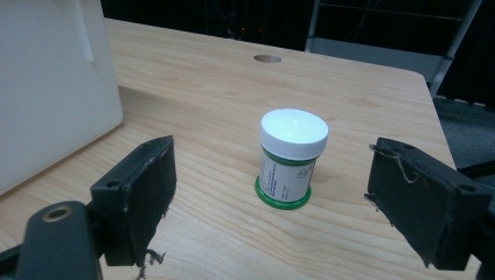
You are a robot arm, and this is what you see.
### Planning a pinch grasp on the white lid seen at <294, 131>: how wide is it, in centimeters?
My estimate is 3.8 cm.

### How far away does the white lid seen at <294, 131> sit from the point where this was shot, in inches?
I'd say 5.8 in.

